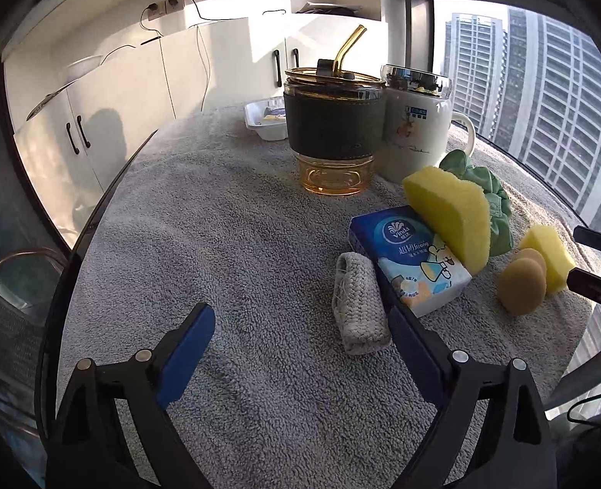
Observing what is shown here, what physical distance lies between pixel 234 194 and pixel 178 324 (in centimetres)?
14.0

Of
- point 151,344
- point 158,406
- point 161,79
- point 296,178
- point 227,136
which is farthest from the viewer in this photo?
point 161,79

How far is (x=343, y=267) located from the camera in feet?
0.448

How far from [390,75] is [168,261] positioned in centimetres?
25.4

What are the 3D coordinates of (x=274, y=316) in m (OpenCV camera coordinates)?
(-0.015, 0.042, 0.135)

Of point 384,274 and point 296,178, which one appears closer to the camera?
point 384,274

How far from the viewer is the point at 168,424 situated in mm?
41

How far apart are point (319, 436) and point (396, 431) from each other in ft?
0.125

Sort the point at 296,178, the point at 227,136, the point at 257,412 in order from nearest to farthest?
the point at 257,412
the point at 296,178
the point at 227,136

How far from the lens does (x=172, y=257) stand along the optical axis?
0.171 metres

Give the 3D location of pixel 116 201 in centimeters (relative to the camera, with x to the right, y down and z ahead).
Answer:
(-25.2, -5.8, 24.9)

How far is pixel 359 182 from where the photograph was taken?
0.693 feet

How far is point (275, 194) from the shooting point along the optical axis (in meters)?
0.223

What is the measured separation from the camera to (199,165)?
0.282 meters

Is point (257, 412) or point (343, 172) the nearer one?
point (257, 412)

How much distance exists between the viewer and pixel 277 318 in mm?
134

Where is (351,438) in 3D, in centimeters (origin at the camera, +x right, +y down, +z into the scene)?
(2.4, 9.2, 8.3)

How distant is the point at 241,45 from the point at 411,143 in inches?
26.10

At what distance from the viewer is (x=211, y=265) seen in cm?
16.5

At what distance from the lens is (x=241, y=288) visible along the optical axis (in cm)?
14.9

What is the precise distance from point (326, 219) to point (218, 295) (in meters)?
0.103

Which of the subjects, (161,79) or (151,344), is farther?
(161,79)

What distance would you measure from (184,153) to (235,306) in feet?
0.963
